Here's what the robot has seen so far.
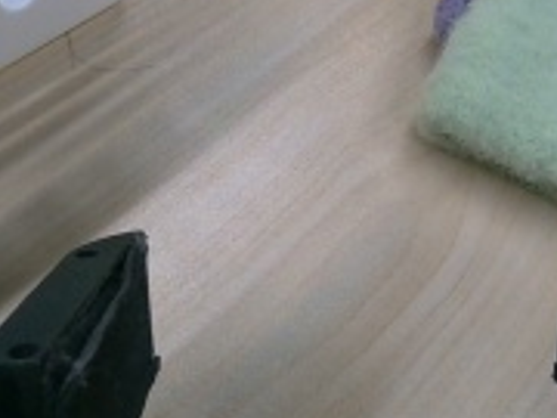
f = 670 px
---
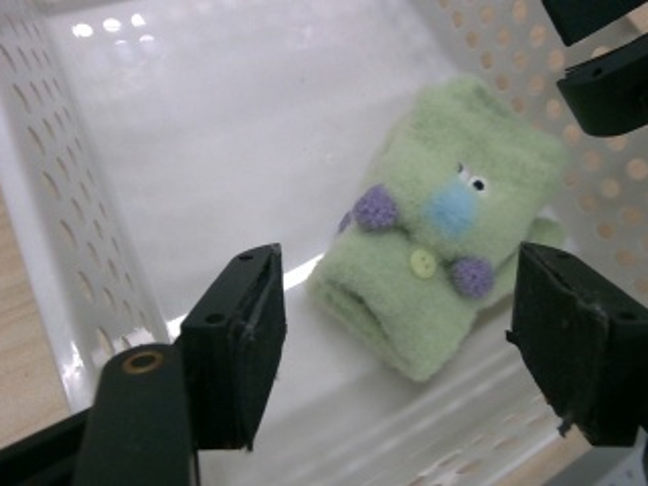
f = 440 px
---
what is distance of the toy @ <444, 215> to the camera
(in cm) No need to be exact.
16cm
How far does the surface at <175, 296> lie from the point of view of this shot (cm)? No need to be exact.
19cm
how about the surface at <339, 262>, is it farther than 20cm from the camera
No
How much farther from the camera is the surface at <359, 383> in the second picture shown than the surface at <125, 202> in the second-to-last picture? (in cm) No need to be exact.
4cm
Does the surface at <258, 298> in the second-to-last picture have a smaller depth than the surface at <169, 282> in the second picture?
Yes
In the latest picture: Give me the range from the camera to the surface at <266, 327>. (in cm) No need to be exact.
9cm
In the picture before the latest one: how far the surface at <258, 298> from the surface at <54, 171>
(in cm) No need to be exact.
5cm
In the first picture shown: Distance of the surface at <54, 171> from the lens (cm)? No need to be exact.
14cm
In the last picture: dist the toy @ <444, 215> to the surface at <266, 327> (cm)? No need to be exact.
10cm
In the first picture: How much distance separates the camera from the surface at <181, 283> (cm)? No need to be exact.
13cm
